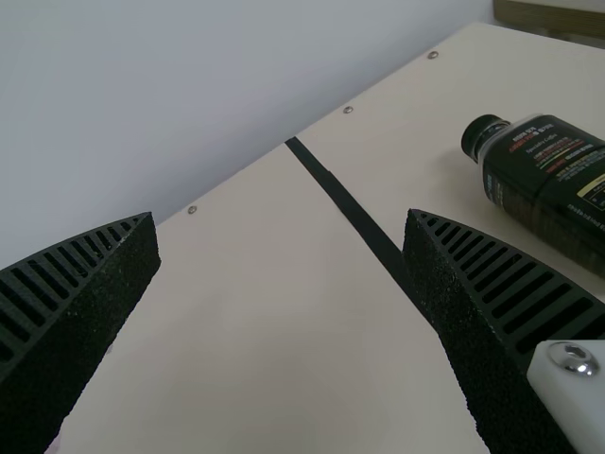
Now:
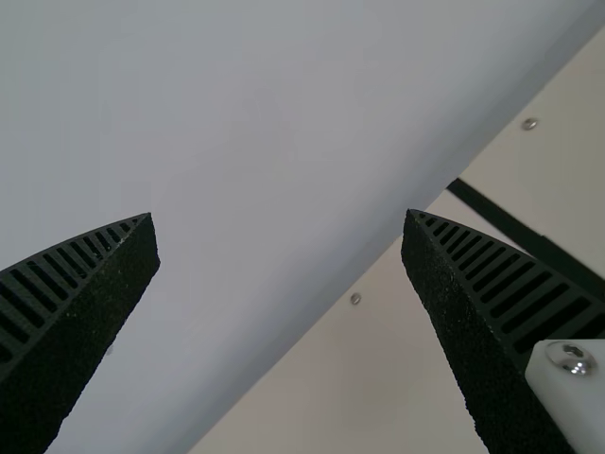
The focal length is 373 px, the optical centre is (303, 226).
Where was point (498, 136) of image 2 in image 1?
[328, 115]
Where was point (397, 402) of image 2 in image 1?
[197, 277]
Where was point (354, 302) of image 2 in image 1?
[191, 213]
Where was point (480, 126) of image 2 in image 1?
[324, 114]
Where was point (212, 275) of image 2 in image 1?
[72, 157]
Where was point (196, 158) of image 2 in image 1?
[89, 40]
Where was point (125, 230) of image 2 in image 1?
on the gripper
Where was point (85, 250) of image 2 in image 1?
on the gripper
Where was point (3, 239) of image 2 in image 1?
out of view
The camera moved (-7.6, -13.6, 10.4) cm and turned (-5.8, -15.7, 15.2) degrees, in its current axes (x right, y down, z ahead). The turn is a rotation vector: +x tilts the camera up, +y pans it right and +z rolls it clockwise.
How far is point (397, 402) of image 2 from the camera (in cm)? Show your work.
In image 1: (197, 277)
Lens distortion: small
With the camera's turn undone = (197, 277) rotated by (5.8, 15.7, -15.2) degrees = (313, 250)
Shift in y = 250 - 402 = -152 px
Pixels from centre = 250 - 226 = 24 px
Depth = (focal length * move down - pixels from centre * move ahead) / shift = (373 * (-13.6) - 24 * 10.4) / (-152) = (-5072.8 - 249.6) / (-152) = -5322.4 / (-152) = 35.0 cm
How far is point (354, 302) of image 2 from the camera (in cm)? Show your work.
In image 1: (191, 213)
Lens distortion: small
With the camera's turn undone = (191, 213) rotated by (5.8, 15.7, -15.2) degrees = (291, 192)
Shift in y = 192 - 302 = -110 px
Pixels from centre = 192 - 226 = -34 px
Depth = (focal length * move down - pixels from centre * move ahead) / shift = (373 * (-13.6) - (-34) * 10.4) / (-110) = (-5072.8 - (-353.6)) / (-110) = -4719.2 / (-110) = 42.9 cm
